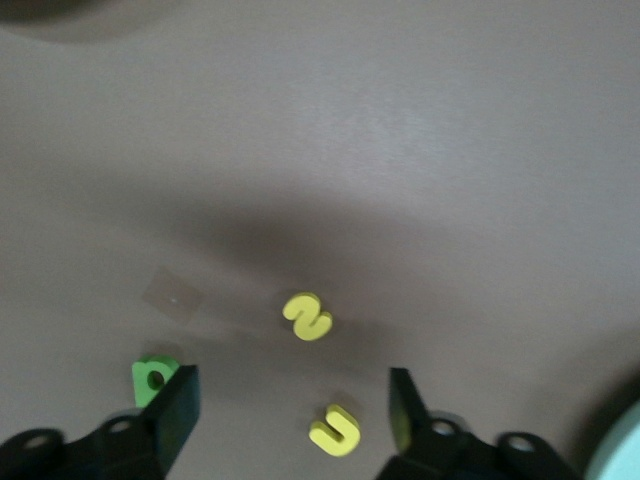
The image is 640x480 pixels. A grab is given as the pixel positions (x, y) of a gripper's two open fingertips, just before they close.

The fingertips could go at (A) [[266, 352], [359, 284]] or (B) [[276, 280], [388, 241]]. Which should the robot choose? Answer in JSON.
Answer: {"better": "A", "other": "misses"}

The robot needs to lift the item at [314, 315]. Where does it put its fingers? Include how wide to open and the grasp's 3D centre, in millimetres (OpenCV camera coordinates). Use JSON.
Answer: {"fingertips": [[276, 334], [339, 293]], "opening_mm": 42, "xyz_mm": [-8, 40, 211]}

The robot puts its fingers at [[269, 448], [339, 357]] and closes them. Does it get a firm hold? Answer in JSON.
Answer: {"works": false, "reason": "misses"}

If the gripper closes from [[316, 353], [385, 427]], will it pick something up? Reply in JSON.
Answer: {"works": false, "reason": "misses"}

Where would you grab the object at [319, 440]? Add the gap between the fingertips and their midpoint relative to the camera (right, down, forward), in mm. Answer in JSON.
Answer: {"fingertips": [[305, 404], [366, 453]], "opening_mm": 47, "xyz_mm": [8, 108, 221]}

